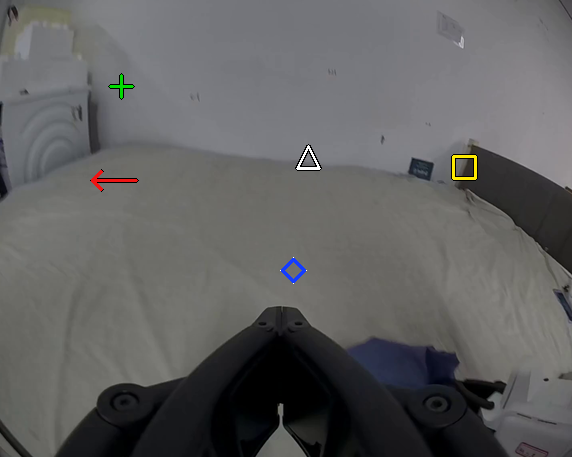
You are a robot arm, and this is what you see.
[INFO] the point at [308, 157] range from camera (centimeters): 112.4
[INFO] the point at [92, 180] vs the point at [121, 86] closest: point at [92, 180]
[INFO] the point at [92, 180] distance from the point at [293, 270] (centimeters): 66.3
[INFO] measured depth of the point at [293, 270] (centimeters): 39.1
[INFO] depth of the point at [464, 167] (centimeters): 108.8
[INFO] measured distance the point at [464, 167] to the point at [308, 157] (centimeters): 98.3
